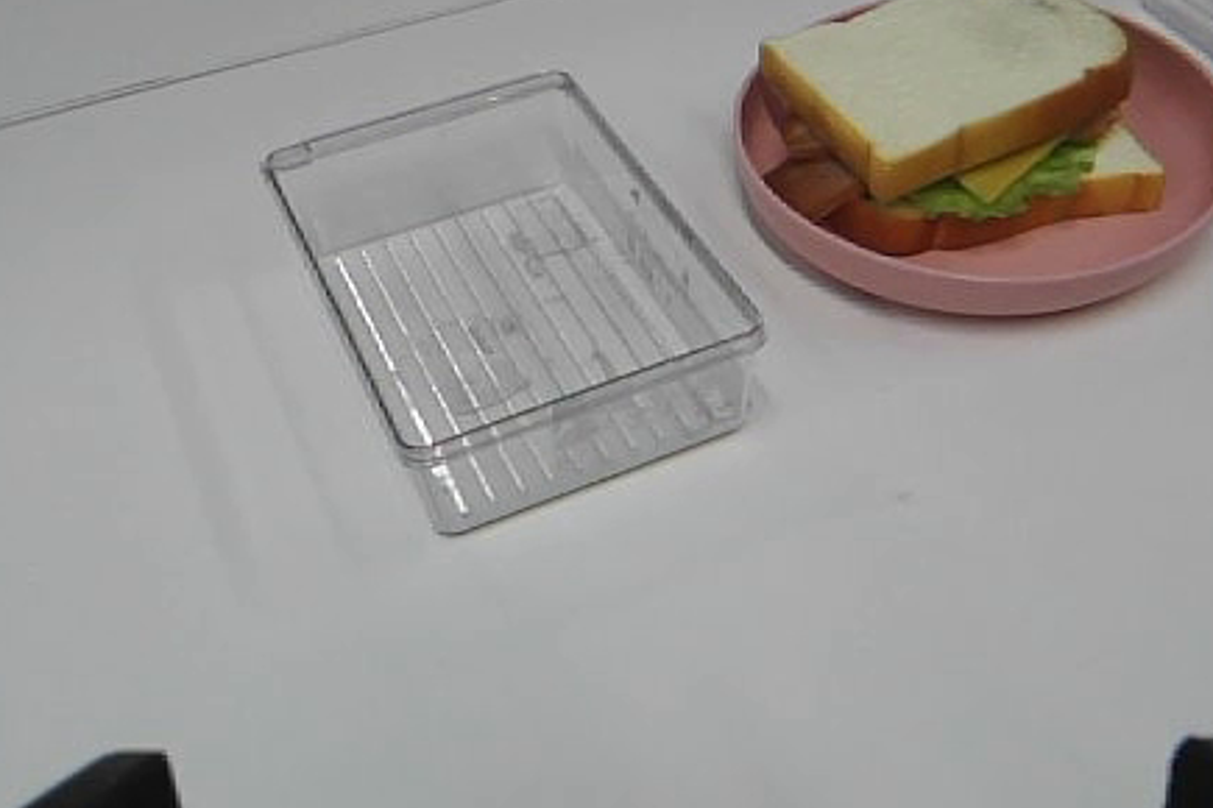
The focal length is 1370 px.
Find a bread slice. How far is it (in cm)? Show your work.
Position in the image: (932, 82)
Opposite edges: (810, 125), (1118, 27)
Size in pixels = sqrt((1118 - 810)^2 + (125 - 27)^2) = 323 px
Real size ≈ 13.6 cm
Depth = focal length * real size / size in pixels = 1370 * 13.6 / 323 = 57.7 cm
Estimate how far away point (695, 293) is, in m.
0.52
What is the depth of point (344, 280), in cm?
57.5
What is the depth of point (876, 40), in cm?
57.7
